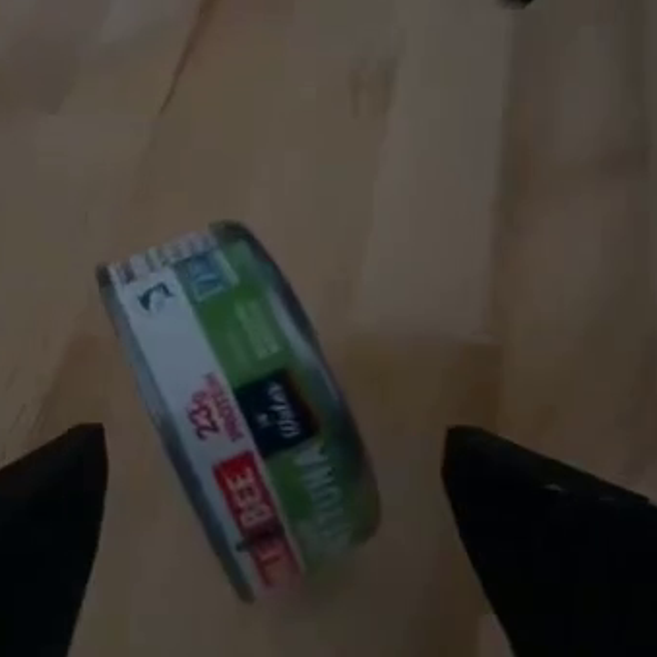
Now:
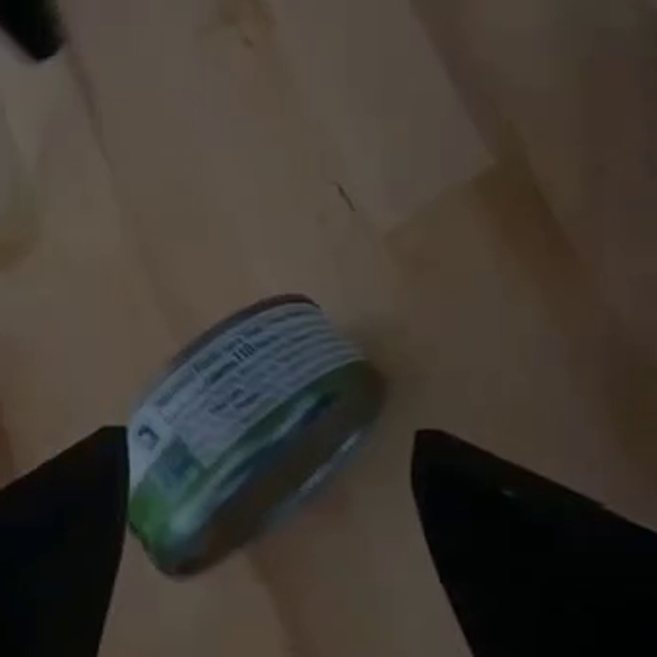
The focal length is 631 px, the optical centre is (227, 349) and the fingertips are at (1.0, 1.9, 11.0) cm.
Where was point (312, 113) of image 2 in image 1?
[365, 199]
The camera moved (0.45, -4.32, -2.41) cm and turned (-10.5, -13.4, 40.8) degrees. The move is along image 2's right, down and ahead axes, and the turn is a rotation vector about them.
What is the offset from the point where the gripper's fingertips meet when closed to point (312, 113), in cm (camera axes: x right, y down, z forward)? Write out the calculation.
In image 1: (365, 199)
Lens distortion: small
With the camera's turn undone = (365, 199) rotated by (10.5, 13.4, -40.8) degrees = (336, -52)
Disparity in y = -52 - 113 = -165 px
Pixels from centre = -52 - 349 = -401 px
Depth = (focal length · move down - pixels from centre · move ahead) / disparity = (631 · (-4.32) - (-401) · (-2.41)) / (-165) = (-2725.92 - 966.41) / (-165) = -3692.33 / (-165) = 22.4 cm
Right of the camera = (x - centre x) · depth / focal length = (312 - 227) · 22.4 / 631 = 3.0 cm
Down from the camera = (y - centre y) · depth / focal length = (113 - 349) · 22.4 / 631 = -8.4 cm
Offset = (right, down, depth) - fingertips = (3.0, -8.4, 22.4) - (1.0, 1.9, 11.0) = (2.0, -10.3, 11.4) cm
Is that point where the fingertips would close? no
